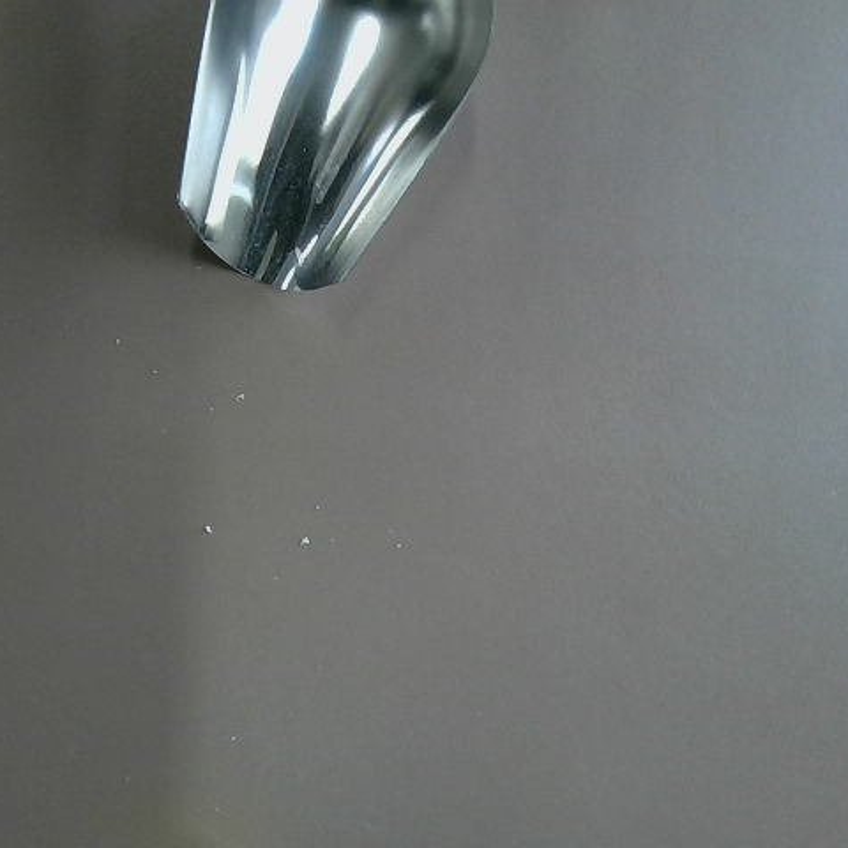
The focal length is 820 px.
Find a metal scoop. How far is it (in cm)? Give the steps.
Pixel: (324, 133)
Opposite edges: (189, 115), (432, 152)
Size in the image = √((432 - 189)² + (152 - 115)²) = 246 px
Actual size ≈ 9.2 cm
Distance from the camera = focal length × actual size / size in the image = 820 × 9.2 / 246 = 30.7 cm
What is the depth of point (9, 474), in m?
0.326
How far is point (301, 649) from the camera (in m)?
0.337
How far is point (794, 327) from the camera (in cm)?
34.1
